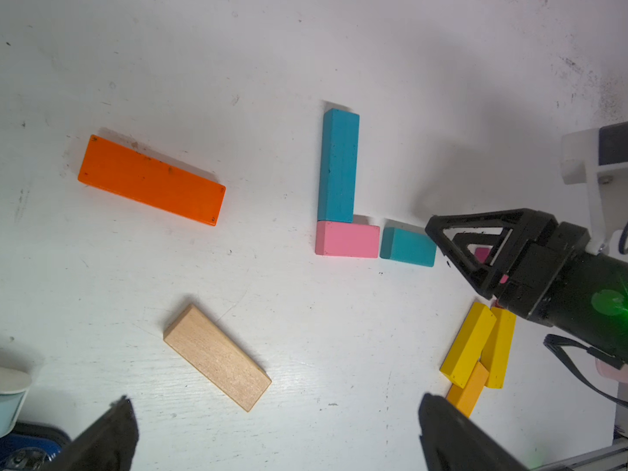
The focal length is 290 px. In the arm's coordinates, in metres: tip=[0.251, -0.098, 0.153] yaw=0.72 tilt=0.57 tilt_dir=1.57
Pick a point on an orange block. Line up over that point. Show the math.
Orange block: pixel (126, 173)
Spot straight below the gripper: (210, 306)
Gap right in the picture ≈ -0.055 m
Gap up in the picture ≈ 0.091 m
Picture right, in the arm's axes = (cos(yaw), sin(yaw)) = (cos(0.72), sin(0.72)) = (0.752, 0.659)
Picture up, in the arm's axes = (-sin(yaw), cos(yaw)) = (-0.659, 0.752)
Move = gap right × picture right + gap up × picture up = -0.055 × (0.752, 0.659) + 0.091 × (-0.659, 0.752) = (-0.101, 0.032) m
New position = tip + move = (0.251, -0.098) + (-0.101, 0.032) = (0.150, -0.066) m
Distance to move = √((-0.101)² + 0.032²) = 0.106 m
Lined up to begin with (within 0.02 m)? 0.106 ≥ 0.02, so no
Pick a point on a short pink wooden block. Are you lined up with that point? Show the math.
Short pink wooden block: pixel (352, 240)
Spot straight below the gripper: (210, 306)
Gap right in the picture ≈ 0.122 m
Gap up in the picture ≈ 0.047 m
Picture right, in the arm's axes = (cos(yaw), sin(yaw)) = (cos(0.72), sin(0.72)) = (0.752, 0.659)
Picture up, in the arm's axes = (-sin(yaw), cos(yaw)) = (-0.659, 0.752)
Move = gap right × picture right + gap up × picture up = 0.122 × (0.752, 0.659) + 0.047 × (-0.659, 0.752) = (0.061, 0.116) m
New position = tip + move = (0.251, -0.098) + (0.061, 0.116) = (0.312, 0.018) m
Distance to move = √(0.061² + 0.116²) = 0.131 m
Lined up (within 0.02 m)? 0.131 ≥ 0.02, so no
